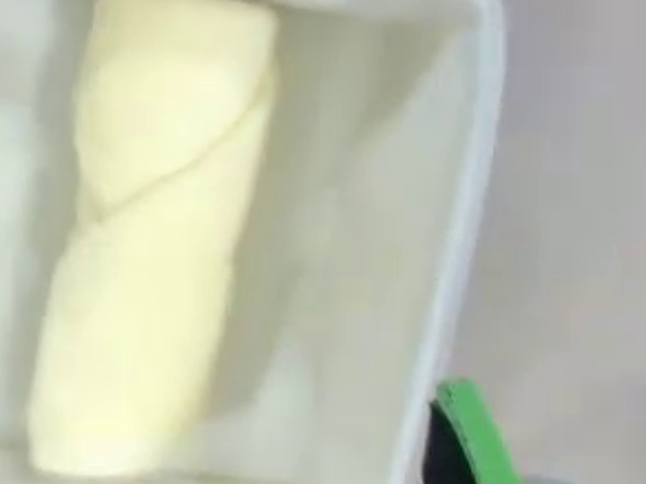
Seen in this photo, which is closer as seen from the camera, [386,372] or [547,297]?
[386,372]

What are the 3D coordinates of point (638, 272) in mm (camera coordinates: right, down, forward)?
(178, 19, 430)

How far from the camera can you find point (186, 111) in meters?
0.296

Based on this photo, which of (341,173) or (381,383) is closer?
(381,383)

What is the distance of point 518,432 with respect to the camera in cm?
44.8

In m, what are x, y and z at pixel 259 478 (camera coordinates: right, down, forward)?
(-0.031, 0.128, 0.422)

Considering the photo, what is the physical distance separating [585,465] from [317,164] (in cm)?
25.3

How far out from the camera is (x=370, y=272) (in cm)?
33.7

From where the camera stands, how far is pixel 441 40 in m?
0.281

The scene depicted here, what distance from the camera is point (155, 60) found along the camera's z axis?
287 millimetres

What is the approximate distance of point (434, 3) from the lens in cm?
26.5

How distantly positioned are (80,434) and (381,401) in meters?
0.129

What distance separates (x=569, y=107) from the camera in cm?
39.5

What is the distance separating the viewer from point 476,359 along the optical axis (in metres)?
0.429

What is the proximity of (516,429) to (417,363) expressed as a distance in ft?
0.658

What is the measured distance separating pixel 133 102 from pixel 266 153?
0.093m

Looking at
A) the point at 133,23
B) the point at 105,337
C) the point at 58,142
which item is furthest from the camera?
the point at 58,142

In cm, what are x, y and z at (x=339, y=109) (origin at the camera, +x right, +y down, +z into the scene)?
(0.8, -6.1, 37.1)

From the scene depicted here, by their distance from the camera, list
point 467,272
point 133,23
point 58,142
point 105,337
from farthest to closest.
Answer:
point 467,272, point 58,142, point 105,337, point 133,23

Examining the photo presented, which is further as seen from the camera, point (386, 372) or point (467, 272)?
point (467, 272)

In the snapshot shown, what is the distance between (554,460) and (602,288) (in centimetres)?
10.9

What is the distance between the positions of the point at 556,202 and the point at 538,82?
6.3 cm

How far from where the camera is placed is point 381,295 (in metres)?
0.319
